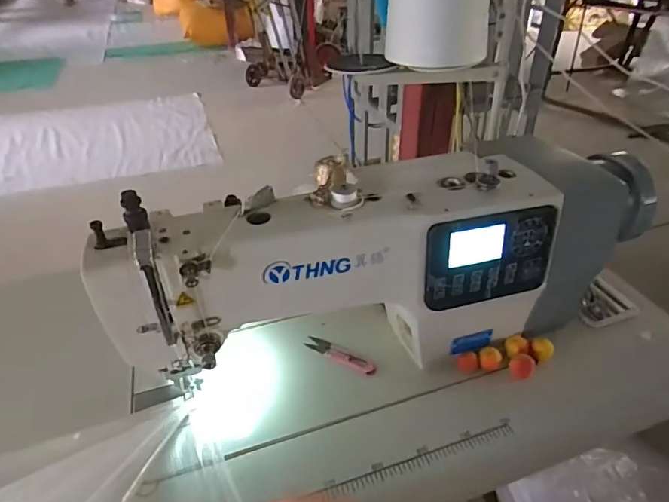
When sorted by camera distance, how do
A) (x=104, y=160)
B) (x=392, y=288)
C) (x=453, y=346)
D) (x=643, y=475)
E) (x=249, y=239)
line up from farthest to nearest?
1. (x=104, y=160)
2. (x=643, y=475)
3. (x=453, y=346)
4. (x=392, y=288)
5. (x=249, y=239)

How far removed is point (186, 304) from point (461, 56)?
0.55m

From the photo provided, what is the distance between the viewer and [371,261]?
0.45 meters

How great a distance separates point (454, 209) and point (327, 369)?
26.4 centimetres

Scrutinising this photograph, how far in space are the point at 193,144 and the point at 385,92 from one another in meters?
1.37

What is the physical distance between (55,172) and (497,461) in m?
2.63

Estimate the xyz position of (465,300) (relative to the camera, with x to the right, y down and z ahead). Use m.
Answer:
(0.142, 0.053, 0.495)

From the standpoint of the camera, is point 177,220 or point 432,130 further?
point 432,130

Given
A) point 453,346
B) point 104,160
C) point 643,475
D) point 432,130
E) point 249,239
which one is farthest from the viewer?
point 104,160

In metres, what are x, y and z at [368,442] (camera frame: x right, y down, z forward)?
(0.041, 0.234, 0.566)

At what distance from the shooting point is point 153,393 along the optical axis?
21.94 inches

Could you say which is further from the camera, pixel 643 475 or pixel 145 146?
pixel 145 146

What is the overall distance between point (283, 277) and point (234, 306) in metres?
0.05

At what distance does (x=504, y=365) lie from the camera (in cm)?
54.5

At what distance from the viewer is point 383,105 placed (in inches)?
70.94

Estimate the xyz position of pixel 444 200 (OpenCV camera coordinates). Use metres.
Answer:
(0.109, -0.050, 0.456)

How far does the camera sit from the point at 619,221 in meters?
0.52

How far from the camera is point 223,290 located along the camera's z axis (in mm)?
427

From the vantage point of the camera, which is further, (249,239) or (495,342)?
(495,342)

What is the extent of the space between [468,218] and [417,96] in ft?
2.34

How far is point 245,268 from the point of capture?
1.386ft

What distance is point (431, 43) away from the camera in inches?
27.65

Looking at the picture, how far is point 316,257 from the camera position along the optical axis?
437 mm
